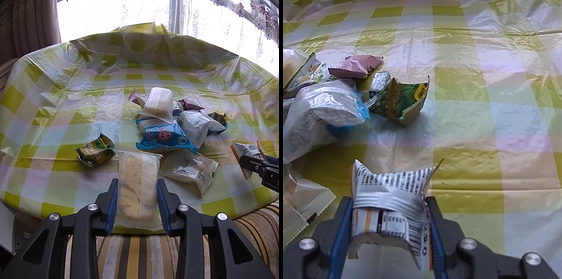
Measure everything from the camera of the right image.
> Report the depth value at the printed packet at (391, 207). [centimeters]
Depth: 9.7 centimeters.
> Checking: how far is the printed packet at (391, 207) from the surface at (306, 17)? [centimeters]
Best guess: 49.3 centimeters.
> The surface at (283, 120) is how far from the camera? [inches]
Estimated at 6.4 inches.
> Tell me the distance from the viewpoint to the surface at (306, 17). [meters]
The surface at (306, 17) sits about 0.394 meters away.
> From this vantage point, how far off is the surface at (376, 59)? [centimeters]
Approximately 24.8 centimeters.
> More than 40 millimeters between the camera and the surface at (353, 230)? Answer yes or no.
Yes.
